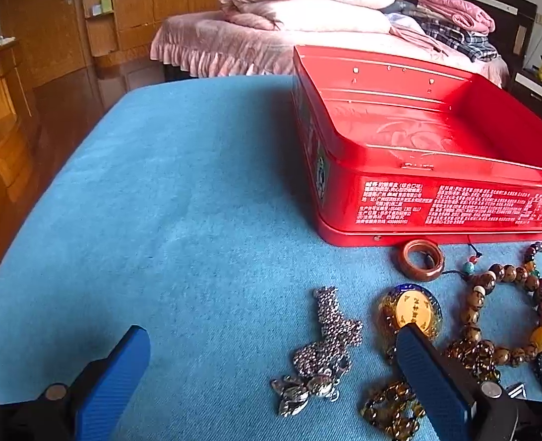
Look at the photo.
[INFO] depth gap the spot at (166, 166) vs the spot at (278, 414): 13 centimetres
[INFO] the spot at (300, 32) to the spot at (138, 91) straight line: 81 centimetres
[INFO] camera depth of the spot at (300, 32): 95 centimetres
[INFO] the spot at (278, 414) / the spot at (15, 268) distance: 20 centimetres
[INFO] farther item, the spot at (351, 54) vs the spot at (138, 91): the spot at (138, 91)
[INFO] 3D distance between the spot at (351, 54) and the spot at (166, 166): 23 centimetres
